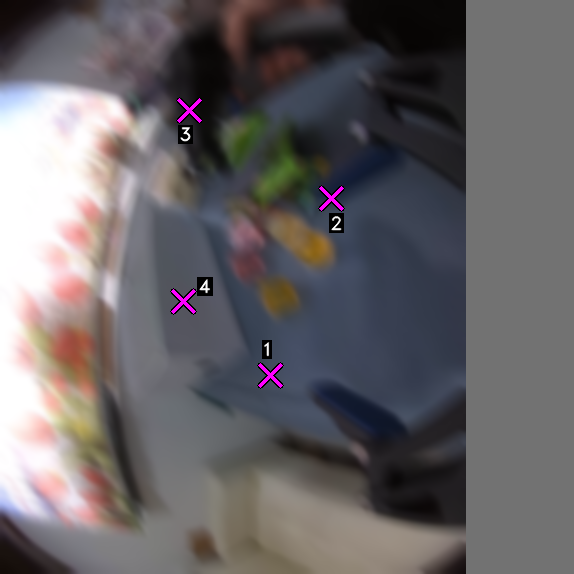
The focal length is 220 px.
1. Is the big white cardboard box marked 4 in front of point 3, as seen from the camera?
No.
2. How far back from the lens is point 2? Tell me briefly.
Estimated at 10.3 centimetres.
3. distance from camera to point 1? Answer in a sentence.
It's roughly 26.3 centimetres from the lens.
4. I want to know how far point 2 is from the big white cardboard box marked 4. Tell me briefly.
22.8 centimetres
